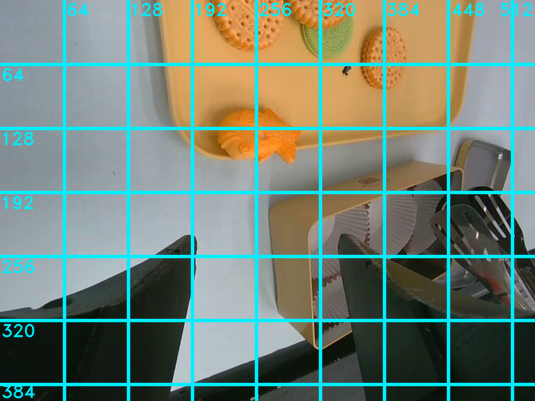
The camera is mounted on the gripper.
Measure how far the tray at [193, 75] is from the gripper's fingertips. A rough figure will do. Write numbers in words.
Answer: twelve centimetres
